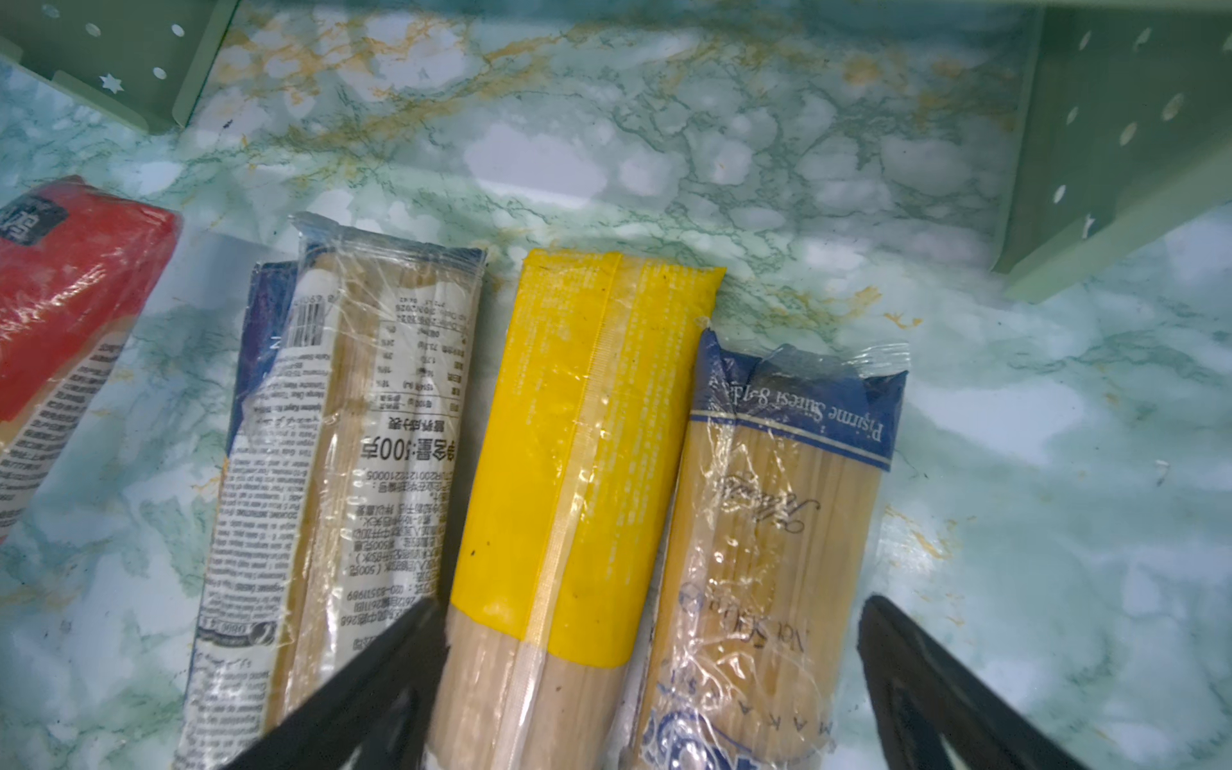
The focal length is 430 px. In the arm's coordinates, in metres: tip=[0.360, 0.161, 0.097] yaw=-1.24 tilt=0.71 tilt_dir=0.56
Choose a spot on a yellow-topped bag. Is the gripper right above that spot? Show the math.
Yellow-topped bag: at (575, 477)
Spot straight below the gripper: (677, 565)
Offset right in the picture ~ -0.036 m
Offset up in the picture ~ 0.028 m
Picture right, in the arm's axes = (cos(yaw), sin(yaw)) = (cos(-1.24), sin(-1.24)) = (0.325, -0.946)
Picture up, in the arm's axes = (-sin(yaw), cos(yaw)) = (0.946, 0.325)
Move = offset right * picture right + offset up * picture up = -0.036 * (0.325, -0.946) + 0.028 * (0.946, 0.325) = (0.015, 0.043) m
New position = tip + move = (0.360, 0.161) + (0.015, 0.043) = (0.375, 0.204) m
Distance to move = sqrt(0.015**2 + 0.043**2) = 0.046 m
Lined up (within 0.02 m)? 0.046 >= 0.02, so no
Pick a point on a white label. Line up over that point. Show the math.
White label: at (271, 458)
Spot straight below the gripper: (677, 565)
Offset right in the picture ~ -0.140 m
Offset up in the picture ~ 0.035 m
Picture right, in the arm's axes = (cos(yaw), sin(yaw)) = (cos(-1.24), sin(-1.24)) = (0.325, -0.946)
Picture up, in the arm's axes = (-sin(yaw), cos(yaw)) = (0.946, 0.325)
Move = offset right * picture right + offset up * picture up = -0.140 * (0.325, -0.946) + 0.035 * (0.946, 0.325) = (-0.012, 0.144) m
New position = tip + move = (0.360, 0.161) + (-0.012, 0.144) = (0.348, 0.305) m
Distance to move = sqrt((-0.012)**2 + 0.144**2) = 0.144 m
Lined up to begin with (within 0.02 m)? 0.144 >= 0.02, so no
